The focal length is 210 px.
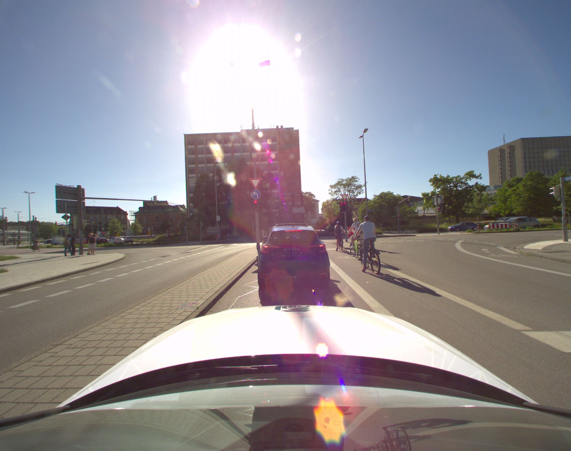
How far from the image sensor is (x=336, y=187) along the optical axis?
74678 millimetres

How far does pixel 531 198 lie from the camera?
45842 millimetres

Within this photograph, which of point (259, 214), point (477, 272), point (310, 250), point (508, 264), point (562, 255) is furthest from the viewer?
point (259, 214)

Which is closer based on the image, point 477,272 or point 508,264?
point 477,272

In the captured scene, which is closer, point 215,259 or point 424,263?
point 424,263

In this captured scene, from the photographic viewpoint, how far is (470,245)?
503 inches

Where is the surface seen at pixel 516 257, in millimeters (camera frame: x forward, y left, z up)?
(8776, -9332, -1353)

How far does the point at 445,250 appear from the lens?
11.3 m

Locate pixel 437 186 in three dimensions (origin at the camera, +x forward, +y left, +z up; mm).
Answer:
(47089, -32635, 8175)

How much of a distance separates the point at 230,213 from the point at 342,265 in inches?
1764

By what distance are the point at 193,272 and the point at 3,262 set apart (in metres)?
19.2

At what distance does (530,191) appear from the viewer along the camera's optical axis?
48.2 meters

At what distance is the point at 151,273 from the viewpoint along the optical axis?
7.67m

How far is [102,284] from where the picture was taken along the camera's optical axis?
649 cm

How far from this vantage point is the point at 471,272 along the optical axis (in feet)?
21.2

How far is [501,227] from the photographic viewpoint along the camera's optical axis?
23.3 m

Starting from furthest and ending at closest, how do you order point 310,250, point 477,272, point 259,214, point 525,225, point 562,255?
point 259,214 > point 525,225 > point 562,255 > point 477,272 > point 310,250

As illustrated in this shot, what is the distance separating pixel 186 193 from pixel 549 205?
326 ft

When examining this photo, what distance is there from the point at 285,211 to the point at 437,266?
7276 centimetres

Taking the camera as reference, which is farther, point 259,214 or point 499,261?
point 259,214

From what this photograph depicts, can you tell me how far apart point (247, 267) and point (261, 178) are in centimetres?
808

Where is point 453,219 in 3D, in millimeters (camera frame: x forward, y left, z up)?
(55667, -42854, 1158)

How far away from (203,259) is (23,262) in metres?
15.2
